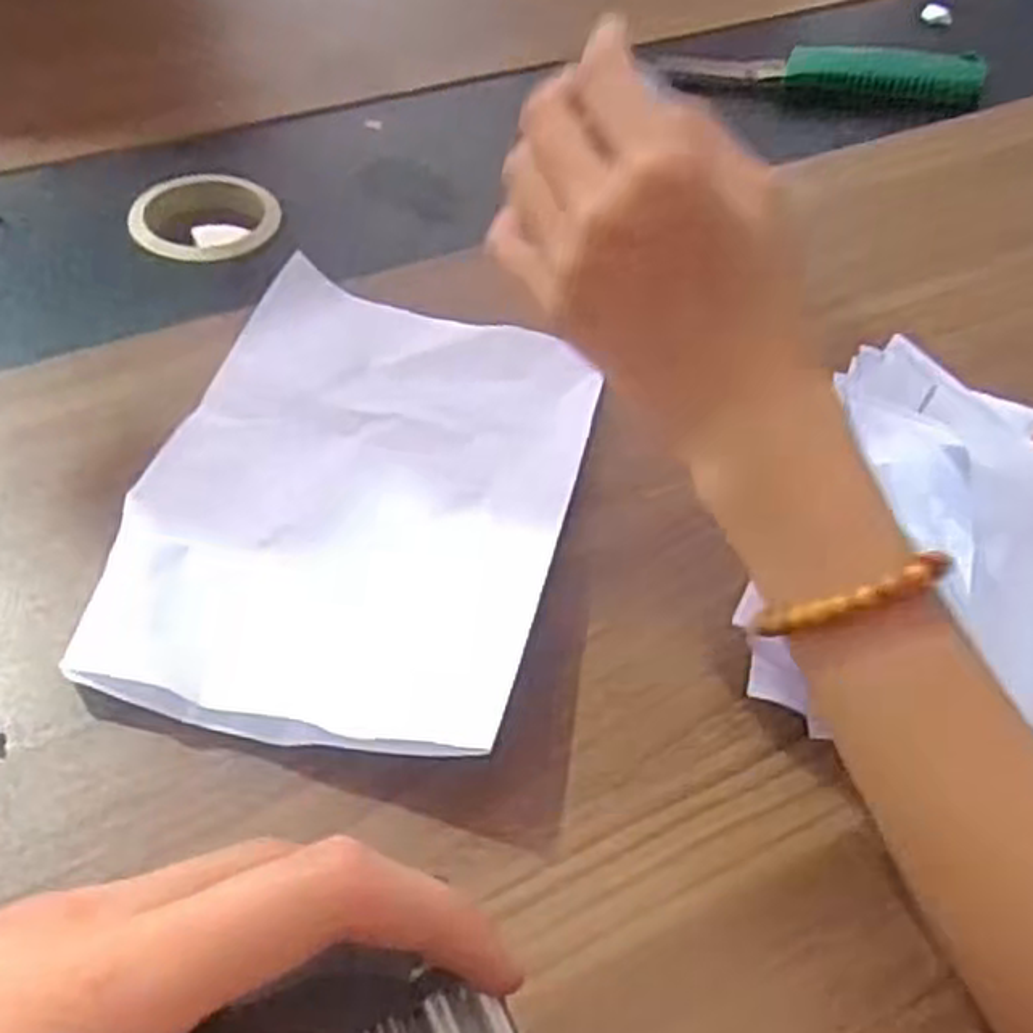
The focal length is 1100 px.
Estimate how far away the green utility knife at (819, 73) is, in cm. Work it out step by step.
Edge pixels: (651, 60), (985, 86)
Real span across the line of sight: about 20.5 cm
Span in the image = sqrt((985 - 651)^2 + (86 - 60)^2) = 335 px
Depth = focal length * real span / span in the image = 1100 * 20.5 / 335 = 67.3 cm
